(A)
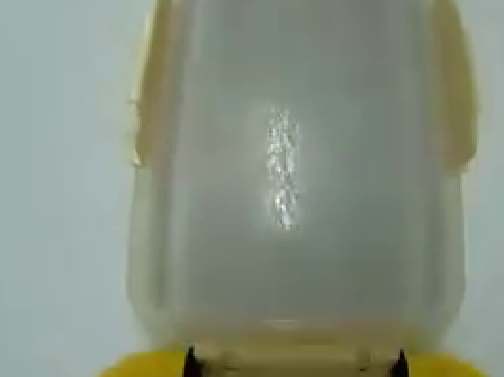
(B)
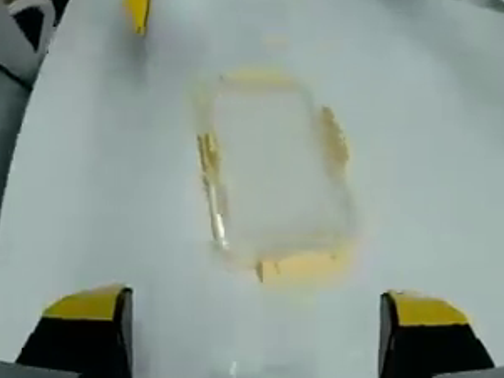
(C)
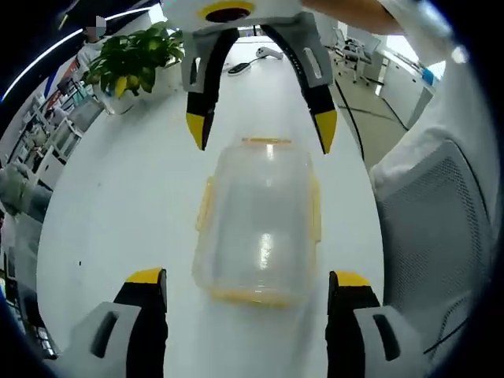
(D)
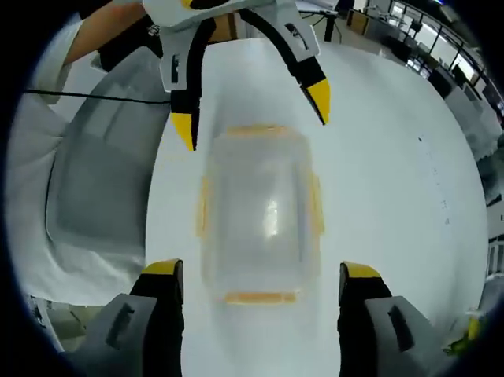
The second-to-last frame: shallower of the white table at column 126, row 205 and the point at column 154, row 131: the white table at column 126, row 205
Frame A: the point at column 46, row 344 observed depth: 5.4 inches
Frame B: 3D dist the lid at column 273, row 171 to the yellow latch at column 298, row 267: 3.1 inches
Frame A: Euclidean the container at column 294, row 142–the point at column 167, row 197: 1.9 inches
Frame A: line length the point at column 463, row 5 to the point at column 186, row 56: 4.8 inches
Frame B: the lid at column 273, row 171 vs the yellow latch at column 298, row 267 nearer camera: the yellow latch
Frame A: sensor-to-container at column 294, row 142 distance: 5.5 inches
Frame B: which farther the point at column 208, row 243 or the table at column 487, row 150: the table at column 487, row 150
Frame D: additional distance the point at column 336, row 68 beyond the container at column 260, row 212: 4.5 inches
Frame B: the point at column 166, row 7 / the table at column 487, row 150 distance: 16.7 inches
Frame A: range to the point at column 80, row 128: 6.0 inches
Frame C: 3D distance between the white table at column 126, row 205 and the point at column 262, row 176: 10.8 inches
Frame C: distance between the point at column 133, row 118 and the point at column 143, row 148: 9.9 inches
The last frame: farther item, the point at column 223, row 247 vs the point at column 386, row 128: the point at column 386, row 128
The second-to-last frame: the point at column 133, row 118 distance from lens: 17.8 inches
